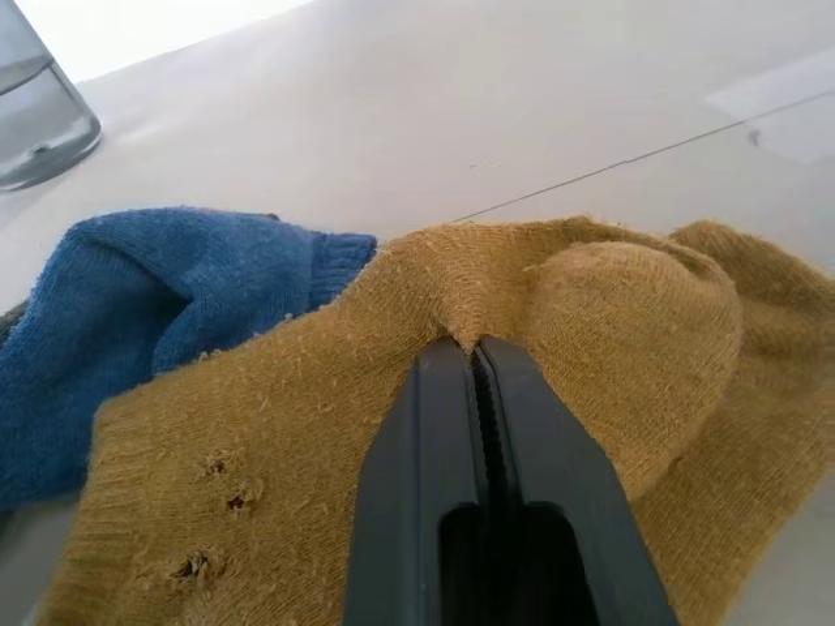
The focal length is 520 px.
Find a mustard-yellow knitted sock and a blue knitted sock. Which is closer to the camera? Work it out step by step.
Mustard-yellow knitted sock: at (320, 407), depth ≈ 10.2 cm
Blue knitted sock: at (158, 314), depth ≈ 12.3 cm
Compare the depths: 10.2 < 12.3
Closer to the camera: mustard-yellow knitted sock
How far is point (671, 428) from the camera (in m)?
0.092
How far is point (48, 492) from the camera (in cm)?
10.9
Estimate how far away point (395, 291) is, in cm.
10.9
